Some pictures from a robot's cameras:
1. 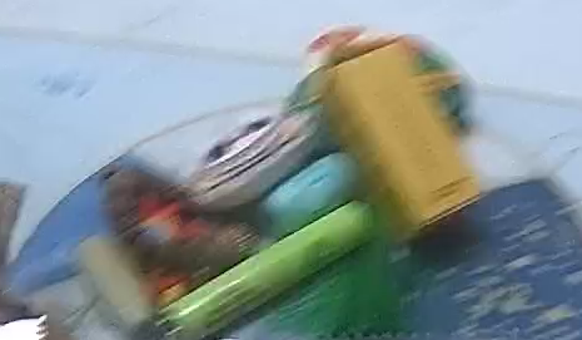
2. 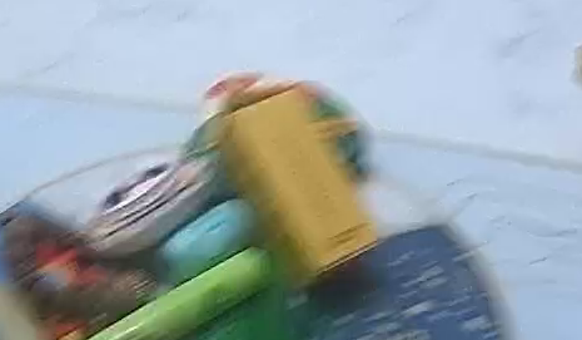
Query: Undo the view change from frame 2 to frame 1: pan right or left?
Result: Right.
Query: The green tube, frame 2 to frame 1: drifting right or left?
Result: Right.
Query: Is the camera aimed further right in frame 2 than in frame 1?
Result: Yes.
